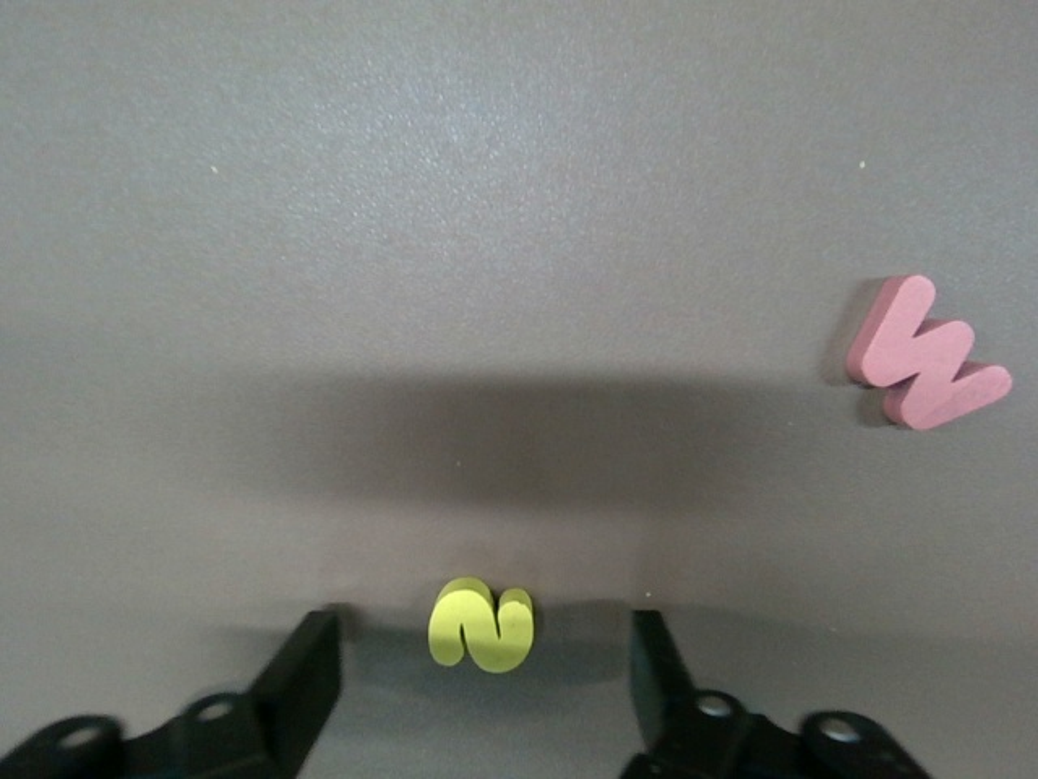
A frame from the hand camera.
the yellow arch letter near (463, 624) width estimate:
2.4 cm.
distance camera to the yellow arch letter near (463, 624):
14.7 cm.
